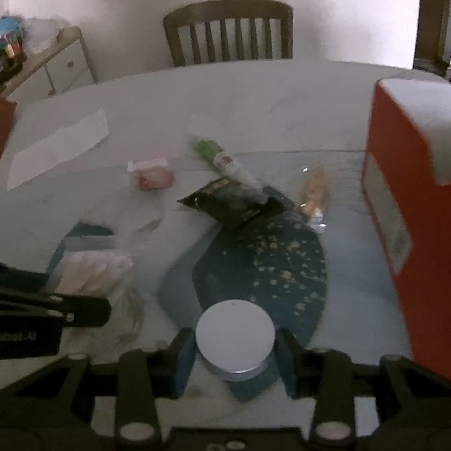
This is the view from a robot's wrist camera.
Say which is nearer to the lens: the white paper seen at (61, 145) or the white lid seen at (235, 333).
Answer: white lid
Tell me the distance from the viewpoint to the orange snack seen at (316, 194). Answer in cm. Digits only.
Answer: 27
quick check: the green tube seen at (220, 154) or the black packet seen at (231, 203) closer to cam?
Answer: black packet
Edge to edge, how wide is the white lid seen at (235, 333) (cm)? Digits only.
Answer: 3
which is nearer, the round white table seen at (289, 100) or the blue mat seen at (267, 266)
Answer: blue mat
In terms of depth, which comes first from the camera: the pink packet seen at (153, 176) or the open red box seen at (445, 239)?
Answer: open red box
